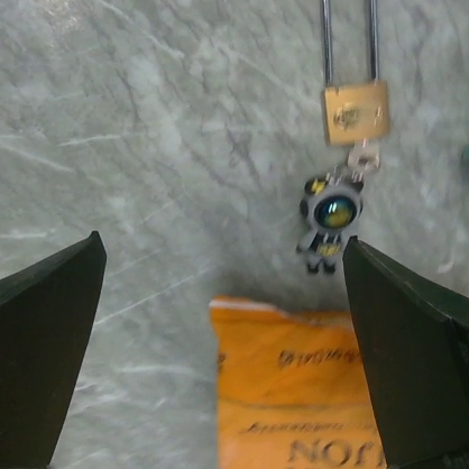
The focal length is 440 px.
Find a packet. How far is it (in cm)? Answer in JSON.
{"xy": [294, 404], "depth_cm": 24.1}
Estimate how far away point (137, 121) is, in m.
0.22
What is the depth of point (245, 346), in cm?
23.5
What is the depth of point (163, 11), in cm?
20.1
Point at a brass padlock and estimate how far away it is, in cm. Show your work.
Pixel: (355, 109)
Endpoints: (324, 51), (377, 49)
Span in the image = sqrt((377 - 324)**2 + (51 - 49)**2) = 53 px
True span ~ 2.5 cm
Depth = focal length * true span / span in the image = 440 * 2.5 / 53 = 20.8 cm
